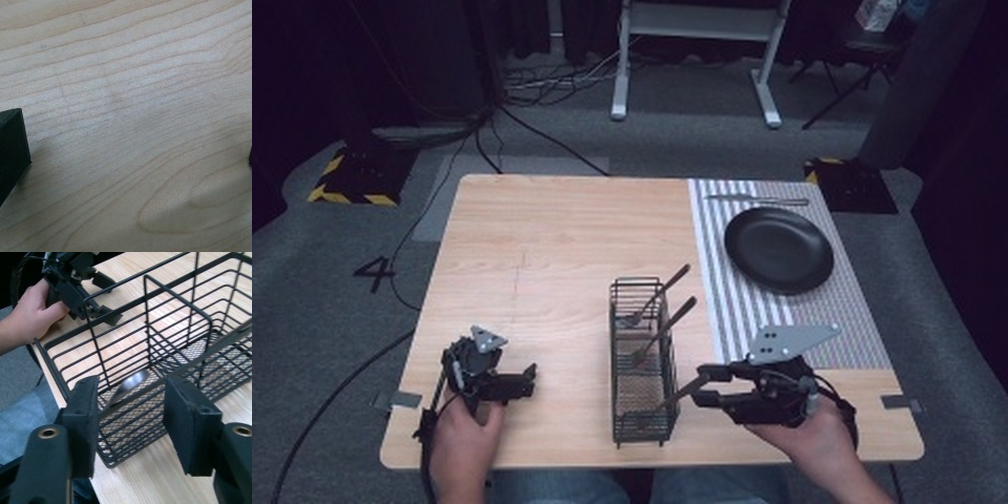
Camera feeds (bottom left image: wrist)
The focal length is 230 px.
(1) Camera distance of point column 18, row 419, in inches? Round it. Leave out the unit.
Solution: 14
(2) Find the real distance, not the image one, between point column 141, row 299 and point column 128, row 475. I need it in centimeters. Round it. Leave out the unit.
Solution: 17
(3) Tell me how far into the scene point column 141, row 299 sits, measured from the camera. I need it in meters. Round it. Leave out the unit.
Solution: 0.20
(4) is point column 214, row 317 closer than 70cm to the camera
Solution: Yep.
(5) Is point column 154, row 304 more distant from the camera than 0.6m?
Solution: Nope.
